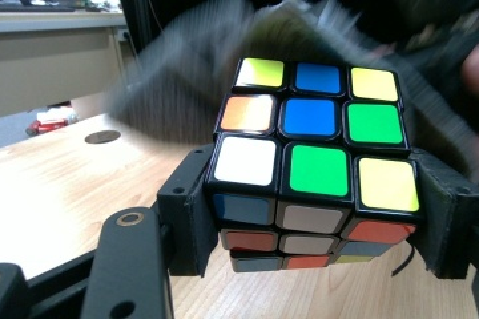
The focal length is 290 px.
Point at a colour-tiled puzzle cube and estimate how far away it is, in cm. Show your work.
Position in the image: (310, 182)
Opposite edges: (208, 169), (408, 152)
Apparent span = sqrt((408 - 208)**2 + (169 - 152)**2) = 201 px
Real span ~ 6.0 cm
Distance from the camera = focal length * real span / apparent span = 290 * 6.0 / 201 = 8.7 cm
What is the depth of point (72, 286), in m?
0.063
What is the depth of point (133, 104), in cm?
14.6
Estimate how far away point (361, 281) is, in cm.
23.4
